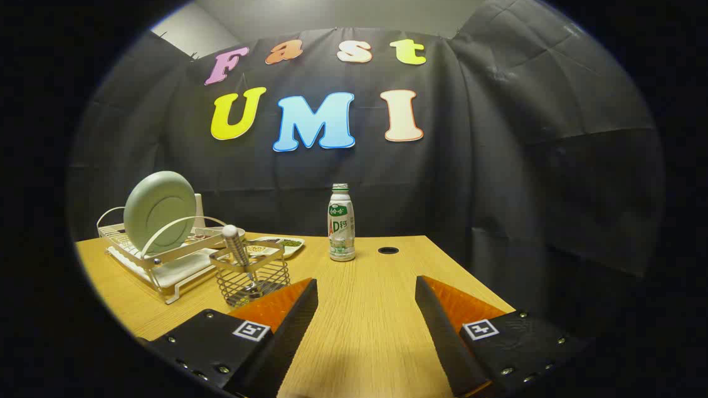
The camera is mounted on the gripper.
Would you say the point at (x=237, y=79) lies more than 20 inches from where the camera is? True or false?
True.
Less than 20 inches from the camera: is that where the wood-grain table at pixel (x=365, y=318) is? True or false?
True.
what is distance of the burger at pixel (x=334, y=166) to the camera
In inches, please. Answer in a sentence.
This photo doesn't show any burger.
